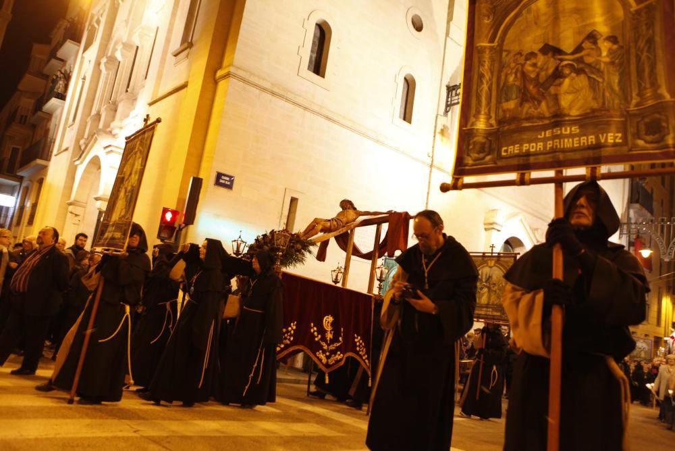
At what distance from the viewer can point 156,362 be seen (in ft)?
21.9

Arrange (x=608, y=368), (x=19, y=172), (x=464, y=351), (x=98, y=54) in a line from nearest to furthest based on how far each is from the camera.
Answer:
(x=608, y=368), (x=464, y=351), (x=98, y=54), (x=19, y=172)

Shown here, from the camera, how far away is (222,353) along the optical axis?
6.88 m

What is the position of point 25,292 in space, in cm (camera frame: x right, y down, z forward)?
(-391, 84, 679)

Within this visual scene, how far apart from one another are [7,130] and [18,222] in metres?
8.36

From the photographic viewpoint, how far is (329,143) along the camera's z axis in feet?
45.0

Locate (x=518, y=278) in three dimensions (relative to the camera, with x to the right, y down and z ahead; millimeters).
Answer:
(969, 281, 2898)

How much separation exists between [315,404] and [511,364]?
17.3ft

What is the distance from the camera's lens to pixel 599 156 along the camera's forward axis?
3.19 meters

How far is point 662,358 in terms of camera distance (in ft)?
47.4

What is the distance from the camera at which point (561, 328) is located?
256cm

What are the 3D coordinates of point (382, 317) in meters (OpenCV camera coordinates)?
(0.31, 0.63, 3.75)

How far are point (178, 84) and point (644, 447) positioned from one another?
40.4ft

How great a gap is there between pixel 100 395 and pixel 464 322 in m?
3.68

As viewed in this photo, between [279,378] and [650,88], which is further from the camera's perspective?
[279,378]

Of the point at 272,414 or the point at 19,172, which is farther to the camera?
the point at 19,172

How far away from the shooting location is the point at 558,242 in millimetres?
2695

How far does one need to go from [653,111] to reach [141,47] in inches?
675

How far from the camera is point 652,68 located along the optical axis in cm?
319

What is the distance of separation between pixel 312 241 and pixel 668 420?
987cm

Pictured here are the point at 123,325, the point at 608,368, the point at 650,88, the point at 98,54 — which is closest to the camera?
the point at 608,368

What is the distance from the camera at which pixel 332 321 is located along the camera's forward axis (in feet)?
25.1
